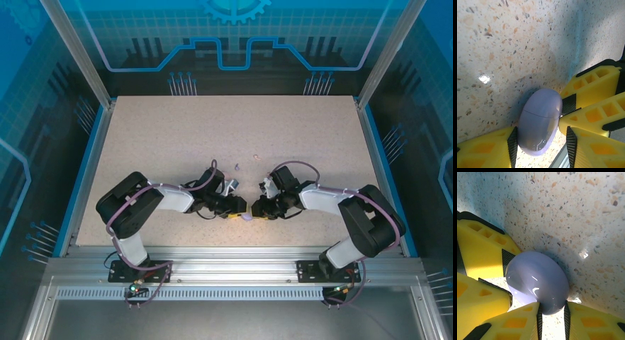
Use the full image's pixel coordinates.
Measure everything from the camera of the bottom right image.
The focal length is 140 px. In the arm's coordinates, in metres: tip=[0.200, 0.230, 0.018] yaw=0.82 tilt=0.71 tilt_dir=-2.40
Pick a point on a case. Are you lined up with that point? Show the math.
Case: pixel (536, 280)
Where the gripper would land if lowered vertically: (553, 308)
Error right in the picture: about -0.007 m
Error up in the picture: about 0.024 m
Picture right, in the arm's axes = (cos(yaw), sin(yaw)) = (cos(0.82), sin(0.82)) = (0.682, 0.731)
Picture up, in the arm's axes = (-sin(yaw), cos(yaw)) = (-0.731, 0.682)
Move = error right * picture right + error up * picture up = -0.007 * (0.682, 0.731) + 0.024 * (-0.731, 0.682) = (-0.022, 0.011) m
New position = tip + move = (0.200, 0.230) + (-0.022, 0.011) = (0.178, 0.241) m
Length of the move = sqrt((-0.022)^2 + 0.011^2) = 0.025 m
Lined up (within 0.02 m)? 0.025 >= 0.02, so no
